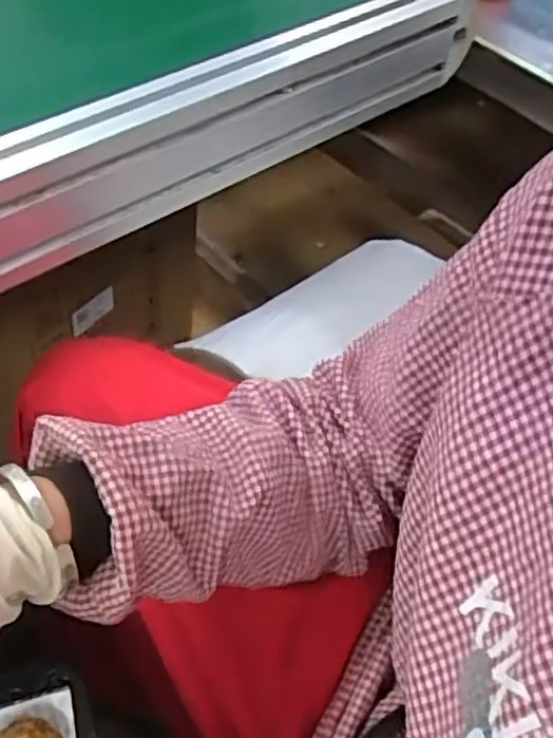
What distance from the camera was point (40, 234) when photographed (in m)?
0.466

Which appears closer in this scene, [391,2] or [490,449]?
[490,449]

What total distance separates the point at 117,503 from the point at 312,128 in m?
0.391

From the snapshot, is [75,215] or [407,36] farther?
[407,36]

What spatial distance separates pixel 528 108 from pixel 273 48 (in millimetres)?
350

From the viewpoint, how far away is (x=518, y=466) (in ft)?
0.888

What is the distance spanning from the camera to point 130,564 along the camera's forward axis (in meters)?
0.294

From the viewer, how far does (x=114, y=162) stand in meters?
0.469

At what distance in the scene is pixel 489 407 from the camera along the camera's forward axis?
0.278 metres

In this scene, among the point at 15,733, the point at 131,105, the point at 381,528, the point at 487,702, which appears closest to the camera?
the point at 487,702

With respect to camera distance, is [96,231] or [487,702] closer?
[487,702]

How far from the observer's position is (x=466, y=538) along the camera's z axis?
28.3cm

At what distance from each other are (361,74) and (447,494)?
40.6 centimetres

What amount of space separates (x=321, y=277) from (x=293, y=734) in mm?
480

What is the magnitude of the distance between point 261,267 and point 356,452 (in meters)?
0.949

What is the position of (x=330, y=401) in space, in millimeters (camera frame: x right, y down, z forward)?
(28, 18, 386)

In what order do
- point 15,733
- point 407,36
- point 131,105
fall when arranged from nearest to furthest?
1. point 15,733
2. point 131,105
3. point 407,36

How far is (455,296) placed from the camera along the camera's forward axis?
327 mm

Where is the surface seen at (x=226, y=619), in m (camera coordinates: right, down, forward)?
(-0.031, 0.153, 0.440)

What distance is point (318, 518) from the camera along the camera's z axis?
38.3 centimetres

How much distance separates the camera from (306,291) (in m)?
0.762

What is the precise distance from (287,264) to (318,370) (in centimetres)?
93.8

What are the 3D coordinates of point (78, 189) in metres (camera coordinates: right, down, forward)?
(-0.124, -0.111, 0.464)
